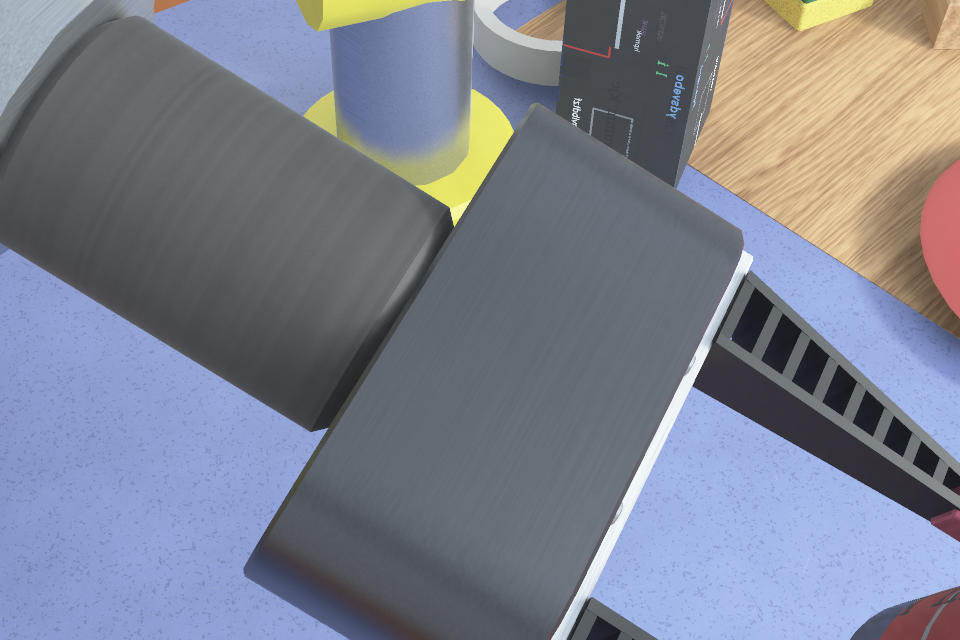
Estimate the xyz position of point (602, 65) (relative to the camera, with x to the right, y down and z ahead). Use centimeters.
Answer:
(5.8, -12.1, 62.7)

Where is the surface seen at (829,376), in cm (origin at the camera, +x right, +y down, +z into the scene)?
(7.3, 1.2, 27.5)

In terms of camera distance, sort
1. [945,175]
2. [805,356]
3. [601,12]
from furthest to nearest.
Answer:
[945,175] > [601,12] > [805,356]

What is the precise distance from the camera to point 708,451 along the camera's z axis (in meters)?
0.57

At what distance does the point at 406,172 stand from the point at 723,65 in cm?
22.4

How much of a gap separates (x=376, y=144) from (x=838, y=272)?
0.23 meters

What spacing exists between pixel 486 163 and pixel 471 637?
0.43 meters

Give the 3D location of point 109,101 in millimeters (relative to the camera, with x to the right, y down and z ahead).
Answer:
(-66, -39, 236)

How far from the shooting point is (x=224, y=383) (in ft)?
1.94

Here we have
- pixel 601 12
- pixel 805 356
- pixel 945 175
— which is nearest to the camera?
pixel 805 356

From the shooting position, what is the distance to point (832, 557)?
21.39 inches

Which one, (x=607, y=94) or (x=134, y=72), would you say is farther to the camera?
(x=607, y=94)

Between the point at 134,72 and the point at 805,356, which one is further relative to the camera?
the point at 805,356

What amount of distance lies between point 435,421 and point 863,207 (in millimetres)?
493

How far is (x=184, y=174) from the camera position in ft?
0.77

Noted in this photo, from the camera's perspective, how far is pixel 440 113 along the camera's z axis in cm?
59.7

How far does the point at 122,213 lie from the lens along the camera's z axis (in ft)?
0.77

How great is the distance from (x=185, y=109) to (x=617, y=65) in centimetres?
41.0

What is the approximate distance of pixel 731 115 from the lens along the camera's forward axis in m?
0.71

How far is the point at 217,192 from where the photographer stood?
0.24 meters

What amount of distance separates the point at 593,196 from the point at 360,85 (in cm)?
34.6

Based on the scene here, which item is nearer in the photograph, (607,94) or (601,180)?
(601,180)

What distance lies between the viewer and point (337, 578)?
0.741 ft
